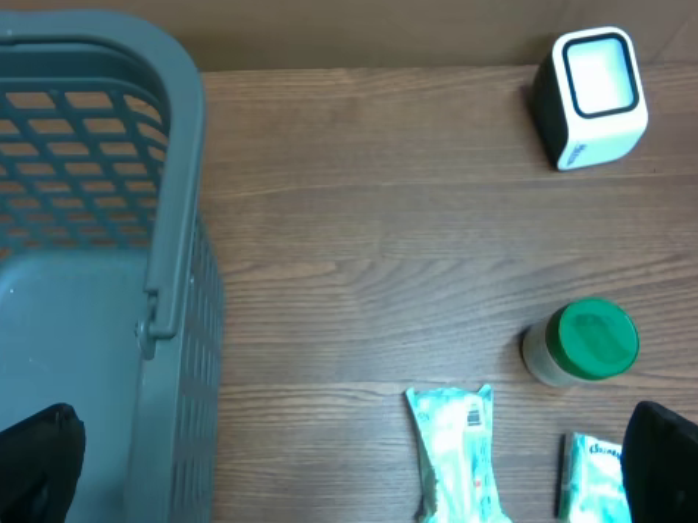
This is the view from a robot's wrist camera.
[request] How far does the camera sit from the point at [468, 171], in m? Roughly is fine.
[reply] 0.54 m
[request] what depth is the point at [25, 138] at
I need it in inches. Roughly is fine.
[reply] 12 in
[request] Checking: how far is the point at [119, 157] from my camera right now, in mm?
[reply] 332 mm
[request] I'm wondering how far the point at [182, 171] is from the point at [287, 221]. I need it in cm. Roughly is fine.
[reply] 29 cm
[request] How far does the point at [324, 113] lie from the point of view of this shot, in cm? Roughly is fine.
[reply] 56 cm
